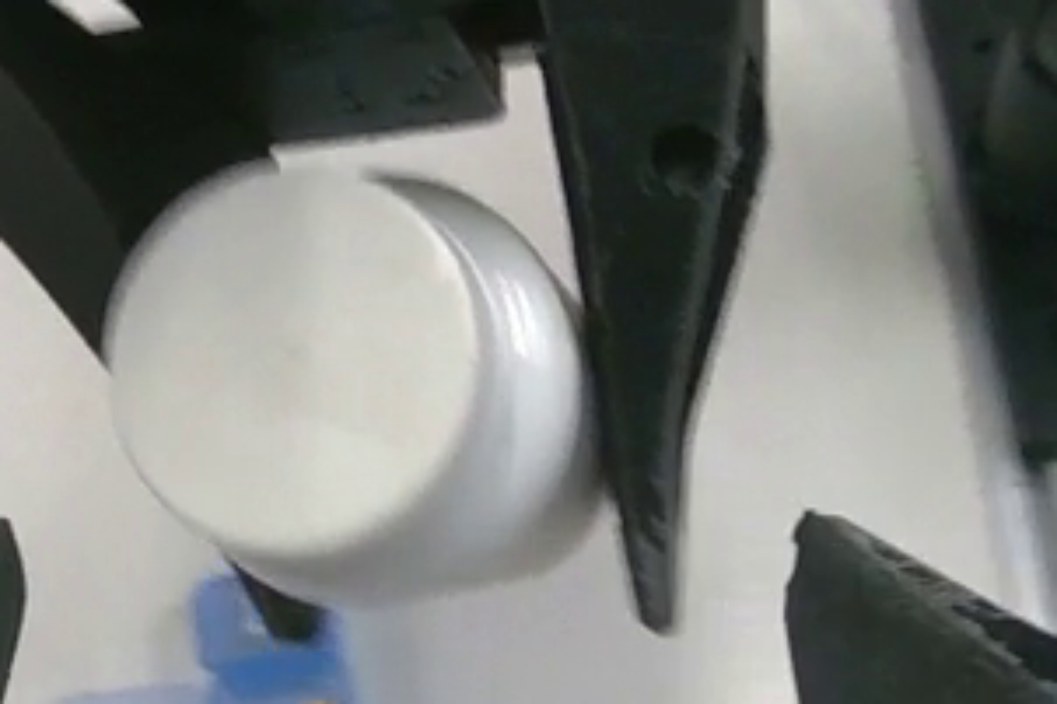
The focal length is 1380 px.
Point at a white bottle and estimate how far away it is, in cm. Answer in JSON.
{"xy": [341, 352], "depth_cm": 13.7}
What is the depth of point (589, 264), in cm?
15.8
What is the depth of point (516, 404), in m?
0.14
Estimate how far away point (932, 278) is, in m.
0.42
